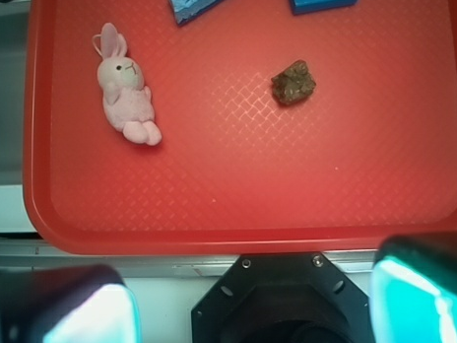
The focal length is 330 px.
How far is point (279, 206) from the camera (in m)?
0.28
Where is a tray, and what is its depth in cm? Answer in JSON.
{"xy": [254, 205], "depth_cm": 28.5}
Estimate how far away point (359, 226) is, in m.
0.28
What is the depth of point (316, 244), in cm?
27.0
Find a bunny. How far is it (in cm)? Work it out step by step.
Pixel: (126, 99)
Endpoints: (101, 91), (143, 80)
Apparent span = sqrt((143 - 101)^2 + (91 - 80)^2) = 43 px
Real span: about 3.6 cm
Distance from the camera = focal length * real span / apparent span = 330 * 3.6 / 43 = 27.6 cm
